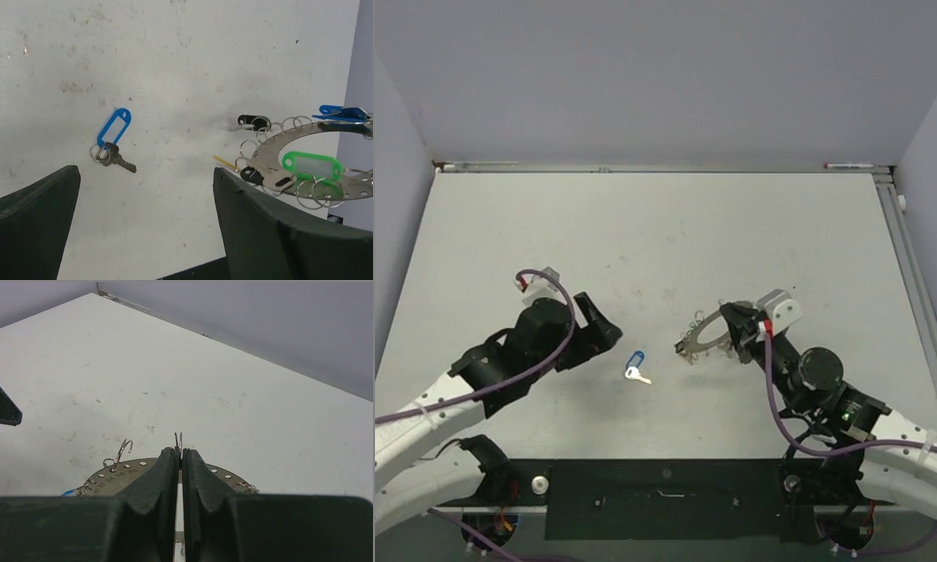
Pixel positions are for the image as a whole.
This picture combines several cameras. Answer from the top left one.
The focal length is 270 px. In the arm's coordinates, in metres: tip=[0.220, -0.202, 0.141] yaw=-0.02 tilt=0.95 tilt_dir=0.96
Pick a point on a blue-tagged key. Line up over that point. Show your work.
Blue-tagged key: at (106, 153)
Going straight down, the gripper lands at: (62, 141)
Gap right in the picture ~ 0.044 m
Gap up in the picture ~ -0.016 m
Picture right, in the arm's axes = (cos(yaw), sin(yaw)) = (cos(-0.02), sin(-0.02)) = (1.000, -0.020)
Picture up, in the arm's axes = (-sin(yaw), cos(yaw)) = (0.020, 1.000)
Move = gap right * picture right + gap up * picture up = 0.044 * (1.000, -0.020) + (-0.016) * (0.020, 1.000) = (0.044, -0.017) m
New position = tip + move = (0.220, -0.202) + (0.044, -0.017) = (0.264, -0.219) m
Length of the move = sqrt(0.044**2 + (-0.017)**2) = 0.047 m
Already lined up (within 0.02 m)? 0.047 >= 0.02, so no
